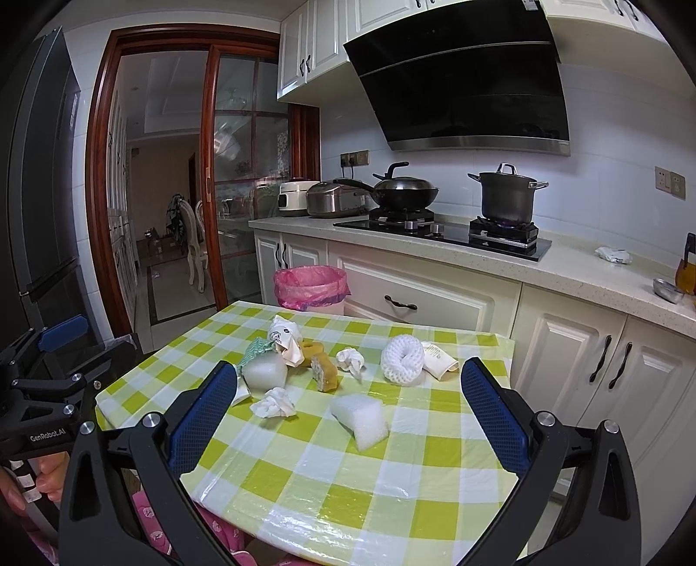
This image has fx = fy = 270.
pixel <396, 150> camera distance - 132.3cm.
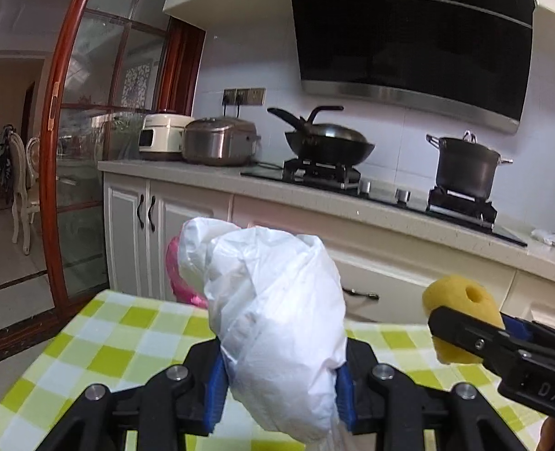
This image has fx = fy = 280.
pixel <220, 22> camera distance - 125.5cm.
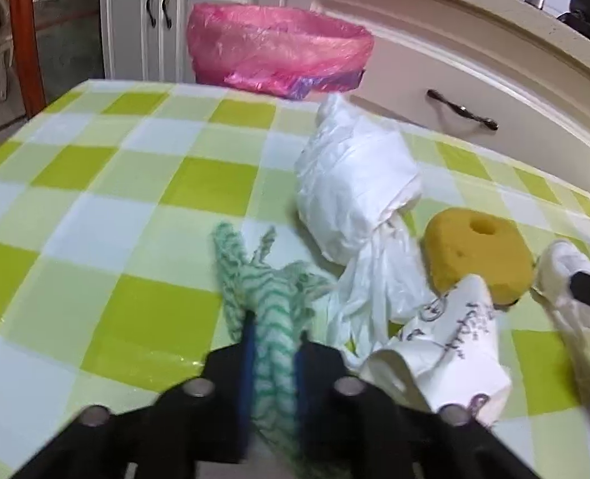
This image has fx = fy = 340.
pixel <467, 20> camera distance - 38.7cm.
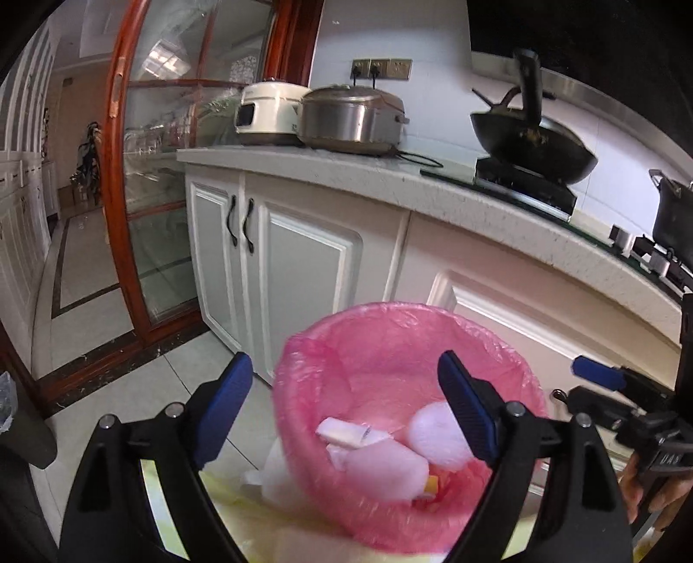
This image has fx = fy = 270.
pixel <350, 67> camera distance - 81.4cm.
